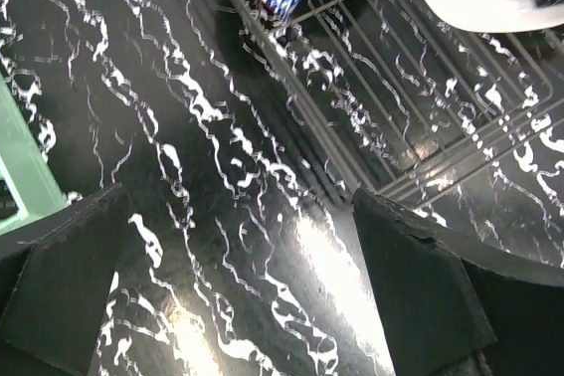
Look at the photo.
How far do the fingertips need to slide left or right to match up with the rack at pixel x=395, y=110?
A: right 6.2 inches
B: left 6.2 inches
A
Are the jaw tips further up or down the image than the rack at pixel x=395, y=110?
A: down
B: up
A
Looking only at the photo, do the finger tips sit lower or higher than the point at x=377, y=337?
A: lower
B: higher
B
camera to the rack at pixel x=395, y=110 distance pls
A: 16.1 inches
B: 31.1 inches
A
